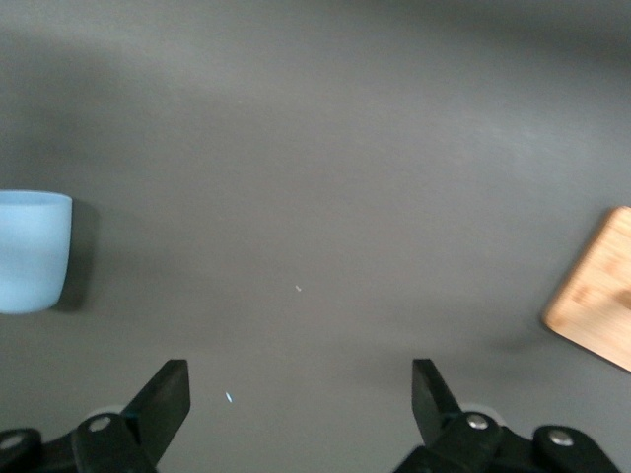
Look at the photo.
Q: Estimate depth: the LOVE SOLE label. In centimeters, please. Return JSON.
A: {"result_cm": null}
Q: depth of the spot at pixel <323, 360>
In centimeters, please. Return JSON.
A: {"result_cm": 43.7}
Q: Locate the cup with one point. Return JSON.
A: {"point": [32, 251]}
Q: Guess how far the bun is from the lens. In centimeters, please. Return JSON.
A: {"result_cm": null}
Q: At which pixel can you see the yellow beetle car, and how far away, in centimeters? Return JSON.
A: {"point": null, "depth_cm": null}
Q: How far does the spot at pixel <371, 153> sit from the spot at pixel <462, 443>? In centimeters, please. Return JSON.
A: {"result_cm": 34.1}
